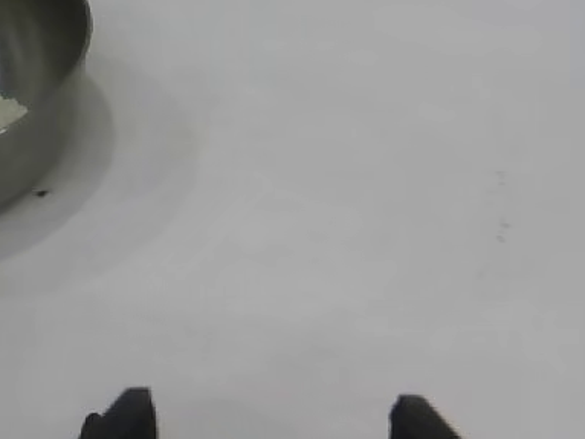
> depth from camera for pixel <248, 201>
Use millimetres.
400 millimetres
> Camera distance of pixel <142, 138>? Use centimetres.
42.9 centimetres
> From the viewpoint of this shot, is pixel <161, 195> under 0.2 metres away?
No
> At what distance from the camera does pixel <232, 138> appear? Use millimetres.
431 millimetres
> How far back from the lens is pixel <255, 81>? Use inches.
18.3 inches
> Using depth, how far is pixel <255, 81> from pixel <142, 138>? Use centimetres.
7.9 centimetres
